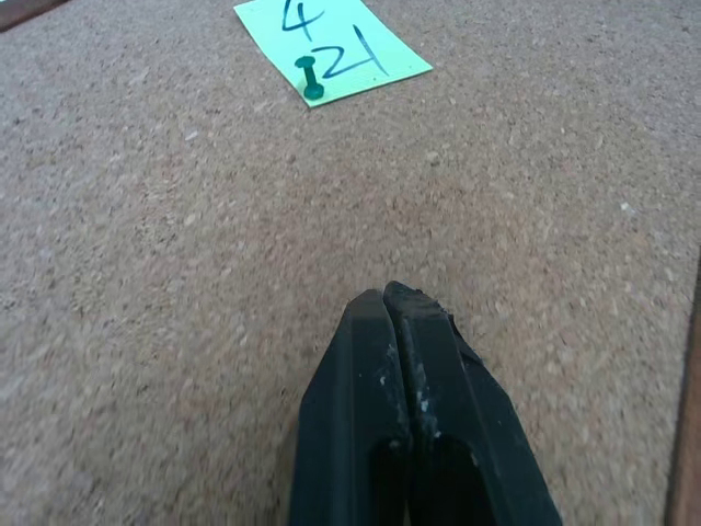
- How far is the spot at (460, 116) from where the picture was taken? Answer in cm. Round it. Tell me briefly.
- The camera is 15 cm from the spot at (460, 116).
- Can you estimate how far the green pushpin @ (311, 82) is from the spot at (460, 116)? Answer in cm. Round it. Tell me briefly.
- Somewhere around 5 cm.
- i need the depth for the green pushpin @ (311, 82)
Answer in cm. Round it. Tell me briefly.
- Around 15 cm.
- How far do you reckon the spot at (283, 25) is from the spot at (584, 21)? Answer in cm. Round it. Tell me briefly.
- Just about 13 cm.
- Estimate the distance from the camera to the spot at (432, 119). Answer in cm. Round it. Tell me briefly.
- Depth: 15 cm.
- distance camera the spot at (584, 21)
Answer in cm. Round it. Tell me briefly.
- Maybe 19 cm.
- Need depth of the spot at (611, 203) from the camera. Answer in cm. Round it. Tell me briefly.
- The spot at (611, 203) sits about 13 cm away.
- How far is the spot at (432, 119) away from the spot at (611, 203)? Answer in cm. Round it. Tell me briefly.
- 6 cm
